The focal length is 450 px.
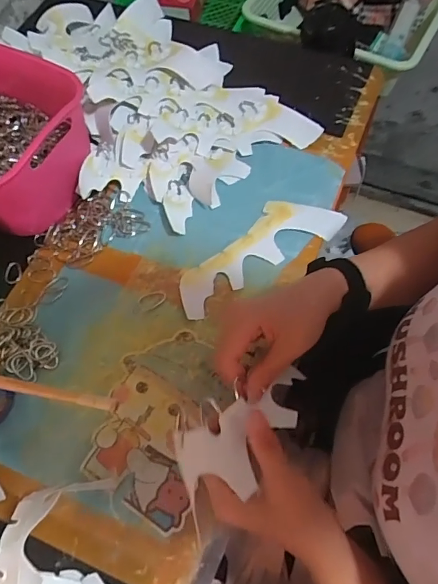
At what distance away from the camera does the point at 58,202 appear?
56.1cm

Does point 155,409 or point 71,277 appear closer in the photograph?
point 155,409

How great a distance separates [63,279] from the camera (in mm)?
534

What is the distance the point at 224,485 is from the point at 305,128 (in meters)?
0.489

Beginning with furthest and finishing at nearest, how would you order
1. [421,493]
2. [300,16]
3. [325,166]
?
[300,16], [325,166], [421,493]

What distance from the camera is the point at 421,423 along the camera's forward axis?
1.011 ft

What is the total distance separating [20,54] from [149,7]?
0.842 feet

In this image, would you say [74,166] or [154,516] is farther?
[74,166]

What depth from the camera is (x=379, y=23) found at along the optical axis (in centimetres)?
105.2

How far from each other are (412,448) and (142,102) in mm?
529

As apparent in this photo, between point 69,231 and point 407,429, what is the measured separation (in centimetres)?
43.9

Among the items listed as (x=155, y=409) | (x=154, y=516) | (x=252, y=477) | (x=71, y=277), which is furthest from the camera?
(x=71, y=277)

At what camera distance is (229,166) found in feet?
1.973

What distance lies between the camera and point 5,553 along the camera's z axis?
35.7 centimetres

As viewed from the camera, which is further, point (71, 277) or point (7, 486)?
point (71, 277)

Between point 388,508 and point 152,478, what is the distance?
0.223m

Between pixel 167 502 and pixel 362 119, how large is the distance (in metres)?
0.563

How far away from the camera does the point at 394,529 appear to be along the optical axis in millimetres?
301

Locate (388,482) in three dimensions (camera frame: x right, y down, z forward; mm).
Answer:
(120, 134, 313)

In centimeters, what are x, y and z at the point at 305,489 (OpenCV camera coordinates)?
(6.4, 14.6, 32.9)

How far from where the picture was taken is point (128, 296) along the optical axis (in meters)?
0.524

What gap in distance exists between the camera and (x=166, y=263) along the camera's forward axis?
539 mm

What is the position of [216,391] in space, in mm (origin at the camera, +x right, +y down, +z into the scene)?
(-2, 104, 465)
